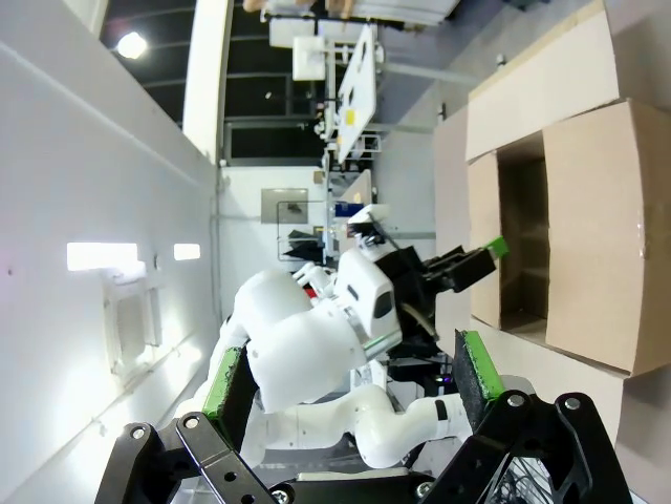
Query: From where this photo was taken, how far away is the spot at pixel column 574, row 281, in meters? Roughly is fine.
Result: ~0.34 meters.
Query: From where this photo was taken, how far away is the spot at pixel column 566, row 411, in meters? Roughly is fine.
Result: ~0.09 meters.
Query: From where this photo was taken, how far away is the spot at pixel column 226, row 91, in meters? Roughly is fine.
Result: ~5.27 meters.
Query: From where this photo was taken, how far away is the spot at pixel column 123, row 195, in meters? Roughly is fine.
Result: ~2.48 meters.
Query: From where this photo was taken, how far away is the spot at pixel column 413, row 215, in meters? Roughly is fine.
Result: ~3.55 meters.
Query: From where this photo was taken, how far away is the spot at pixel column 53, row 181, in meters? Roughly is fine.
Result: ~1.59 meters.
